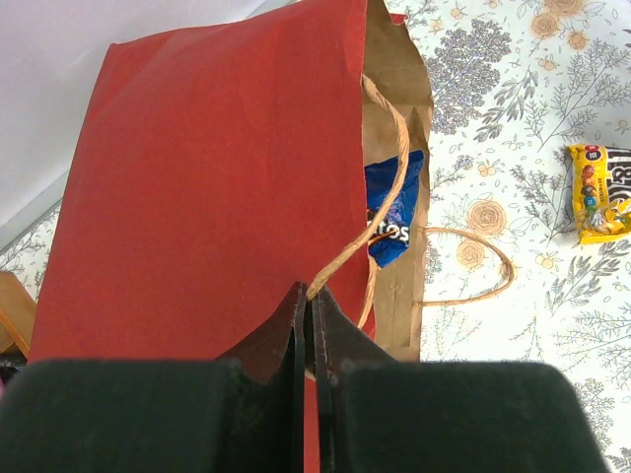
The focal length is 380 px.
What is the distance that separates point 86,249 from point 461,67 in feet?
1.34

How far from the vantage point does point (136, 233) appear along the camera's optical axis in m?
0.23

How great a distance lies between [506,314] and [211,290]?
0.29m

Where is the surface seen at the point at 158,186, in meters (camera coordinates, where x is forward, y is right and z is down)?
(0.230, -0.096, -0.033)

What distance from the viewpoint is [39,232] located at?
0.41m

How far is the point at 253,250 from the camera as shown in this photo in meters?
0.19

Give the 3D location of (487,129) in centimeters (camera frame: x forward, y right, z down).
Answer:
(40.5, 18.1, -12.0)

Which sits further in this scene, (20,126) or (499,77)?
(499,77)

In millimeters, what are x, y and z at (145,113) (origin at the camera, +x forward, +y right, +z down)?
(243, -110, -82)

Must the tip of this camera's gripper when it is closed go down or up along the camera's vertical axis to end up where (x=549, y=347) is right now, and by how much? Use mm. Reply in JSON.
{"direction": "down", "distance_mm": 80}

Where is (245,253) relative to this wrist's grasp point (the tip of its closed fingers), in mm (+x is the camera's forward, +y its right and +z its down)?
(46, -33, -13)

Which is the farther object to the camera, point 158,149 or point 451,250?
point 451,250

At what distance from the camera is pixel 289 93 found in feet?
0.65

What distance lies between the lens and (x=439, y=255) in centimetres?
38.0

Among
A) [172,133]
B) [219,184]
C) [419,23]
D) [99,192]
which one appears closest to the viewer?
[219,184]

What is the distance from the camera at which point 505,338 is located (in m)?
0.36

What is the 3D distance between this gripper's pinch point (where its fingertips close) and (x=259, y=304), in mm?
49

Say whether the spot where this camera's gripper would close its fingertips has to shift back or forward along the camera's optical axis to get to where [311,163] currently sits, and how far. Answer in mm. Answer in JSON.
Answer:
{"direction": "forward", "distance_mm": 33}

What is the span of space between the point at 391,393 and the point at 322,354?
0.158 feet

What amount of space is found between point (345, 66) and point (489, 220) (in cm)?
26.7

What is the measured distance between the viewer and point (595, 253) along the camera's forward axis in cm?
37.0

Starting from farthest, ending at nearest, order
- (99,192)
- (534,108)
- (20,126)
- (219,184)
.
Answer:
(534,108) > (20,126) > (99,192) > (219,184)

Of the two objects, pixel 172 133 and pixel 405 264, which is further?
pixel 405 264

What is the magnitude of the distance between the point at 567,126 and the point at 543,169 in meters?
0.06

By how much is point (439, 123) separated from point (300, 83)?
26.0 cm

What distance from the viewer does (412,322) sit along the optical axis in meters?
0.36

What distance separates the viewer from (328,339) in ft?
0.29
